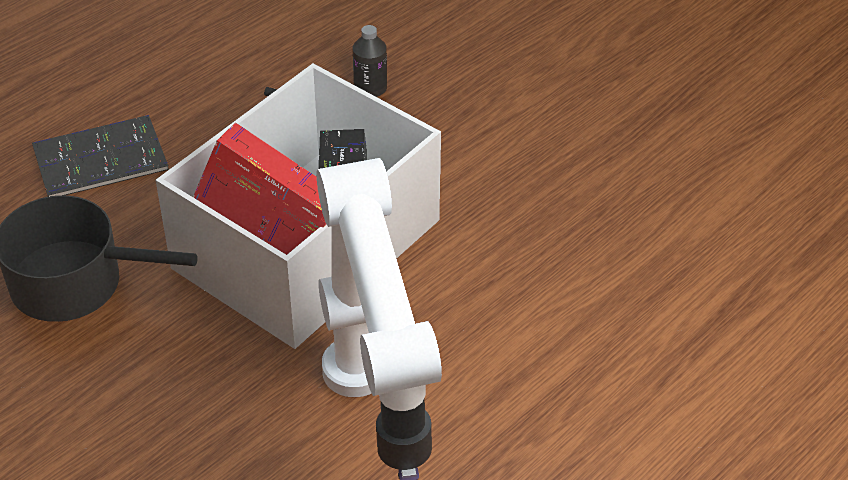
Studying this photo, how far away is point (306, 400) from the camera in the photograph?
7.927 feet

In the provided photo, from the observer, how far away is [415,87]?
2976 mm

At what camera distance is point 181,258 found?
2447 mm

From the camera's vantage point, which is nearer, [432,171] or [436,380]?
[436,380]

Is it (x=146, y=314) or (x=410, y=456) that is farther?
(x=146, y=314)

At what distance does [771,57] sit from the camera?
3.051 meters

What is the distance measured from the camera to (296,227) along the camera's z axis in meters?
2.412

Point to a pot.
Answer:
(65, 249)

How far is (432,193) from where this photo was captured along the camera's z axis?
103.84 inches

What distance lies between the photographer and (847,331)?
2.529m

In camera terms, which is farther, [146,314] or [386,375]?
[146,314]

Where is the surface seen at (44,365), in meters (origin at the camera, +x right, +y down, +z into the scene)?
(-0.642, 0.212, 2.464)

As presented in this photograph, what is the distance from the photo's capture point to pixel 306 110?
2.720 metres

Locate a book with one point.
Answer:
(99, 156)

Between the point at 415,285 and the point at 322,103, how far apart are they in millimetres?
398

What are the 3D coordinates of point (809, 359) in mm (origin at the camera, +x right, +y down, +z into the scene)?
(657, 204, 2484)

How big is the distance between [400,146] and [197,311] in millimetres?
469

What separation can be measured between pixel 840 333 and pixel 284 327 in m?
0.960

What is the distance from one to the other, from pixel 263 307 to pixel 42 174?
592 millimetres
